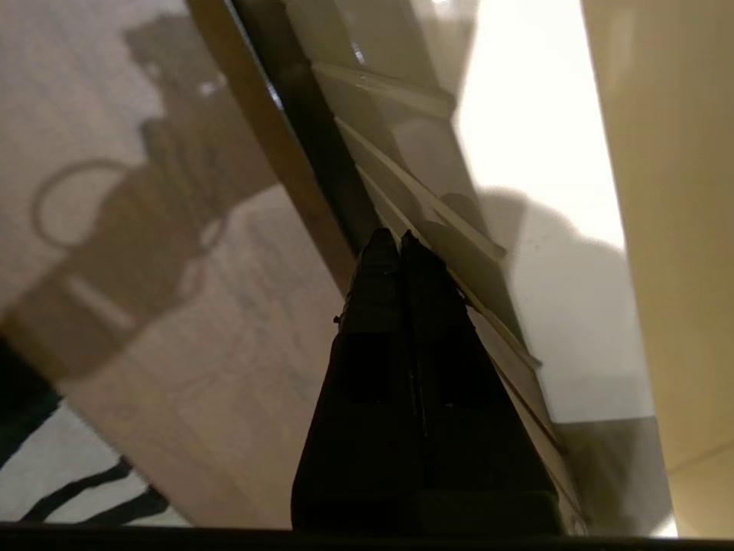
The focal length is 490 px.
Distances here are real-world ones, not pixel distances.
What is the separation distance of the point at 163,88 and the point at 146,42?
0.037 m

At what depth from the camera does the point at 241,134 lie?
44.7 cm

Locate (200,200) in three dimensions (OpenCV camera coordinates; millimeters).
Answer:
(-157, -70, 463)

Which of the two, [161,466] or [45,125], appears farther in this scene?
[161,466]

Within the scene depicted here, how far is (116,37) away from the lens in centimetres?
39.7

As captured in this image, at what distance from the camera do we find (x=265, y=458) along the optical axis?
60.1 cm

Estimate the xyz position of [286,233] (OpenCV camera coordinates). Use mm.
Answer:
(-81, -42, 494)

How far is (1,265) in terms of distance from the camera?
0.447 meters

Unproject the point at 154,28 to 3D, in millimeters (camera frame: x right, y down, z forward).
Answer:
(-175, -203, 401)

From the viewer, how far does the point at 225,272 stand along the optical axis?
0.497 m

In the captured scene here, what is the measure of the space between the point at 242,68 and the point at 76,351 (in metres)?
0.327

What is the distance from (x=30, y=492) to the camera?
1.721 ft

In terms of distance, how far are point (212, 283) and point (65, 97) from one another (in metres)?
0.207

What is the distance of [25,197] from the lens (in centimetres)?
42.9

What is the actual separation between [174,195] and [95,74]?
0.116 m

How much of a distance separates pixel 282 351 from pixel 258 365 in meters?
0.031

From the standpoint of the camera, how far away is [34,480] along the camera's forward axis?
522 mm

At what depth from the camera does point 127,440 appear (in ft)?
1.797

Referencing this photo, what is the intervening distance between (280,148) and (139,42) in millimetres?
143
